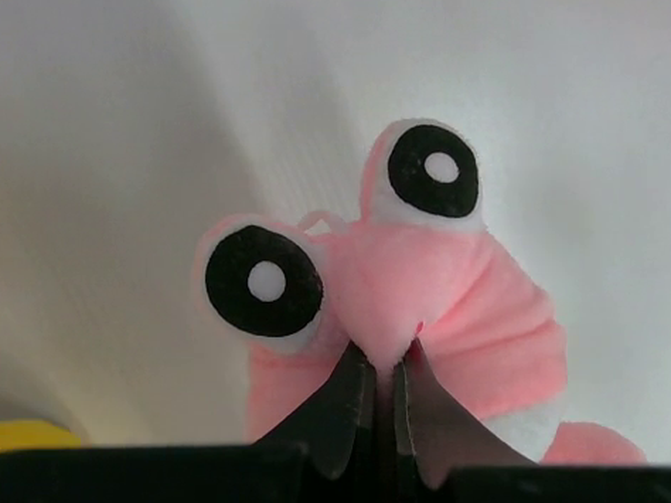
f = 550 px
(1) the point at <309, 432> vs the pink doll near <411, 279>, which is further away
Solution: The pink doll near <411, 279>.
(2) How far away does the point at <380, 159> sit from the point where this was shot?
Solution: 15.9 centimeters.
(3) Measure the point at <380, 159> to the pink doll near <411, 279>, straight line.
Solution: 4.0 centimeters.
